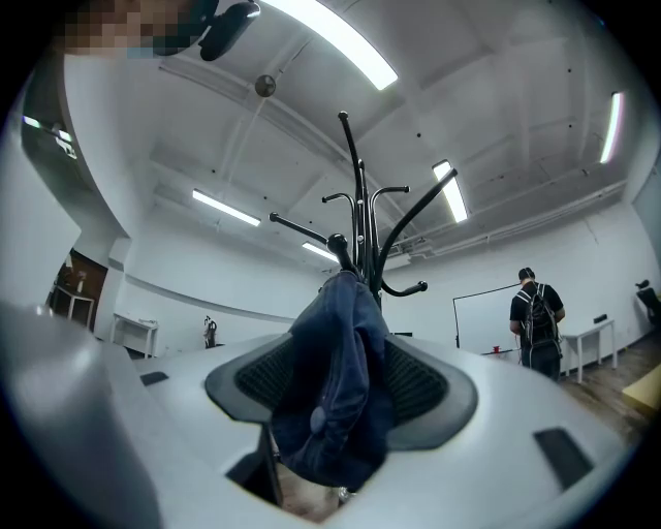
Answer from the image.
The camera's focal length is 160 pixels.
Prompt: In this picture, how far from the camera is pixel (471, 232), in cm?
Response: 246.5 centimetres

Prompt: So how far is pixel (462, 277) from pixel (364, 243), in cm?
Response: 346.3 centimetres

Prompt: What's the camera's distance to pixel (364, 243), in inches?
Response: 10.7 inches

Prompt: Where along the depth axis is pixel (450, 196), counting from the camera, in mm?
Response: 1615 millimetres

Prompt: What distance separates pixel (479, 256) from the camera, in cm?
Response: 242.5 centimetres

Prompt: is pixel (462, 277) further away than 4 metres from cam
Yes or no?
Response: No

